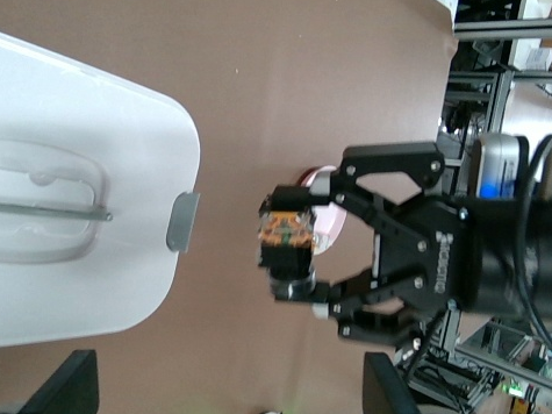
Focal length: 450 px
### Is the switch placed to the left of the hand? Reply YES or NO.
NO.

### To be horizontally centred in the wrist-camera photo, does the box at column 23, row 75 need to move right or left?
Right.

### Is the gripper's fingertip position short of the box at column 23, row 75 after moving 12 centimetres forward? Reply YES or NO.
YES.

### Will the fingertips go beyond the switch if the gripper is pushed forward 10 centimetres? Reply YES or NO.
NO.

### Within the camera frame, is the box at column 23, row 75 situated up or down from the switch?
Up.

